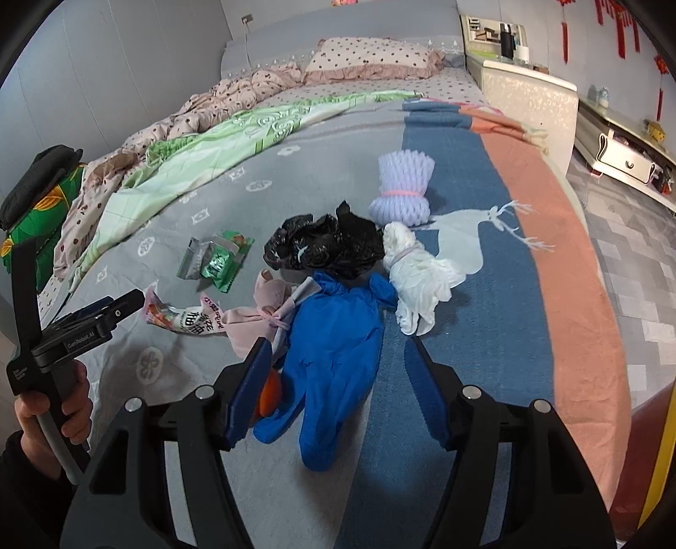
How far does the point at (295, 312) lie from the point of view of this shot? 193mm.
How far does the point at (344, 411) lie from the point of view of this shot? 142mm.
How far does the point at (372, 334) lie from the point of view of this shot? 177mm.
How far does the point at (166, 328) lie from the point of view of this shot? 230mm.
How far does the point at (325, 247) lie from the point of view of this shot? 207mm.
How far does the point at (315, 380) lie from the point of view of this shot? 159mm.
